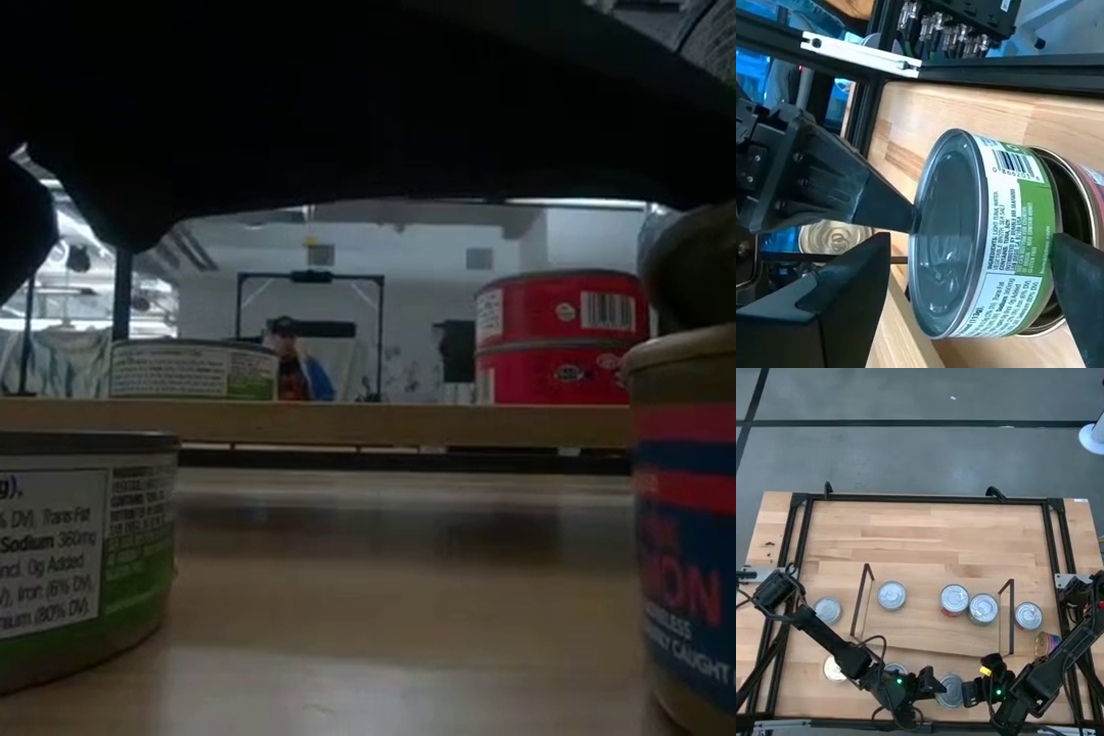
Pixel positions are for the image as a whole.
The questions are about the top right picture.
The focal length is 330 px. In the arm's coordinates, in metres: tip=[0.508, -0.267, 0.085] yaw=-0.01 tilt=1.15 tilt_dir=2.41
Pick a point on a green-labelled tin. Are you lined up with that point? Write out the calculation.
Green-labelled tin: pixel (992, 245)
Going straight down, the gripper lands at: (979, 246)
Offset right in the image ≈ 0.002 m
Offset up in the image ≈ 0.000 m
Image right, in the arm's axes = (cos(yaw), sin(yaw)) = (cos(-0.01), sin(-0.01)) = (1.000, -0.010)
Image up, in the arm's axes = (-sin(yaw), cos(yaw)) = (0.010, 1.000)
Move = offset right · image right + offset up · image up = 0.002 · (1.000, -0.010) + 0.000 · (0.010, 1.000) = (0.002, 0.000) m
New position = tip + move = (0.508, -0.267) + (0.002, 0.000) = (0.510, -0.267) m
Distance to move = √(0.002² + 0.000²) = 0.002 m
Lined up (within 0.02 m)? 0.002 < 0.02, so yes
